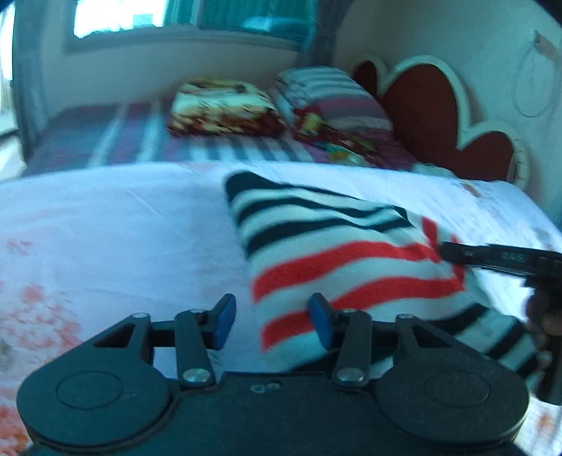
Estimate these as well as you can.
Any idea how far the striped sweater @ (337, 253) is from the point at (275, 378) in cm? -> About 11.6 cm apart.
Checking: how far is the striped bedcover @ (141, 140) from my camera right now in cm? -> The striped bedcover @ (141, 140) sits about 88.2 cm away.
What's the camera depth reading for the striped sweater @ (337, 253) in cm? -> Roughly 16.6 cm.
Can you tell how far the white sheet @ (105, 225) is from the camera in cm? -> About 20.7 cm.
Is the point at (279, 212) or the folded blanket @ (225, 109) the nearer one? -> The point at (279, 212) is in front.
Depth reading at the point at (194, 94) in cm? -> That's 103.8 cm.
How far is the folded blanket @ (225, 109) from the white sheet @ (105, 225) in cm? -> Approximately 90.4 cm.
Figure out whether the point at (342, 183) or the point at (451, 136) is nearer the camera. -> Closer: the point at (342, 183)
